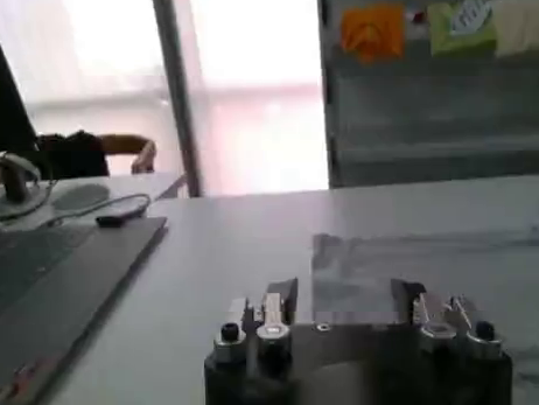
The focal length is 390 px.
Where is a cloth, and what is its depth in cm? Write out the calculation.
Location: (371, 23)
Opposite edges: (341, 33), (403, 33)
Span in the image = 403 − 341 = 62 px
Actual span ≈ 18.2 cm
Distance = focal length × actual span / span in the image = 390 × 18.2 / 62 = 114.5 cm
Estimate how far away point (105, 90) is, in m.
1.81
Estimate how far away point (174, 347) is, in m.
0.34
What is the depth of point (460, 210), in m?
0.59
